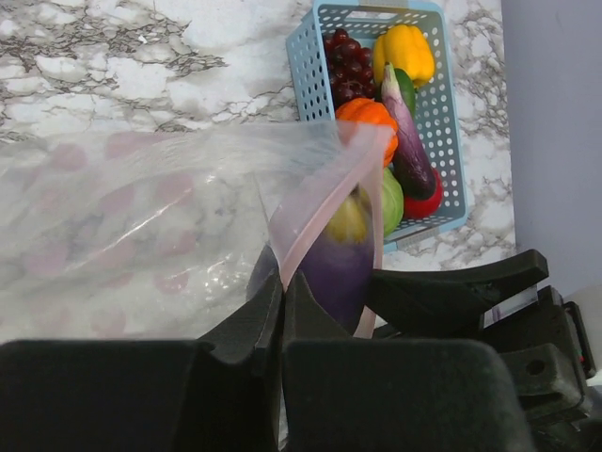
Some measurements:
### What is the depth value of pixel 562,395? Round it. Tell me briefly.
The camera is 14 centimetres from pixel 562,395.

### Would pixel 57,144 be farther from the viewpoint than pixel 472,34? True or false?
False

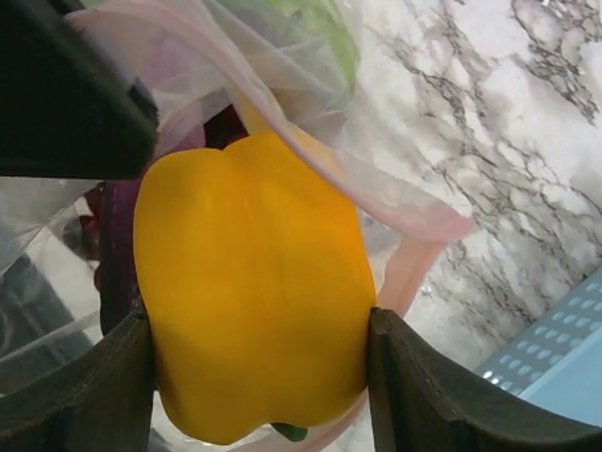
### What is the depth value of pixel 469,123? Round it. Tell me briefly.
The camera is 36 centimetres from pixel 469,123.

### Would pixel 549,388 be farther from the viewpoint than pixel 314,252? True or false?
True

